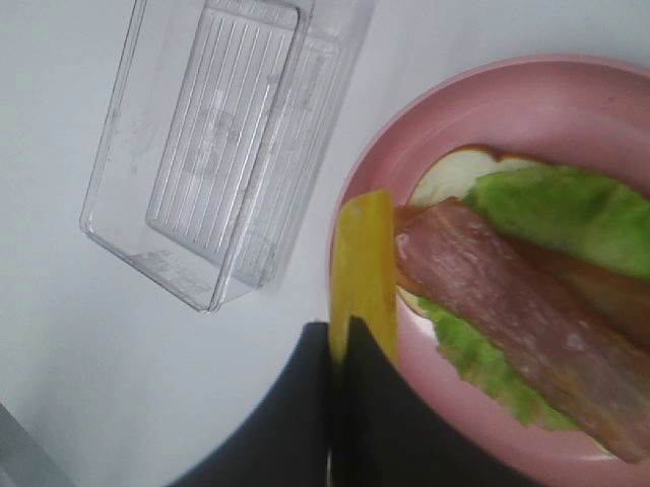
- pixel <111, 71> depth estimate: 42.2 centimetres
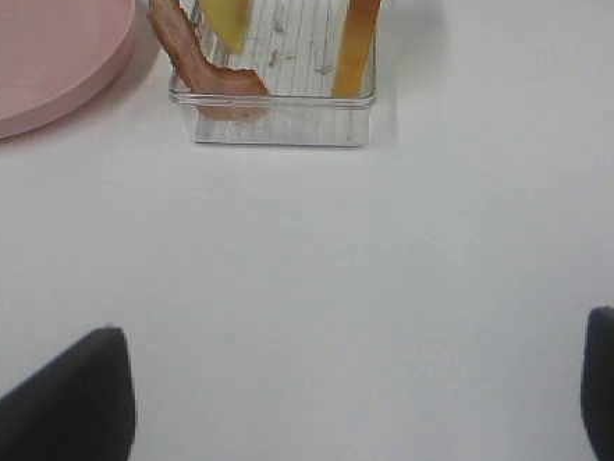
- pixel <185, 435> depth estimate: 36.2 centimetres
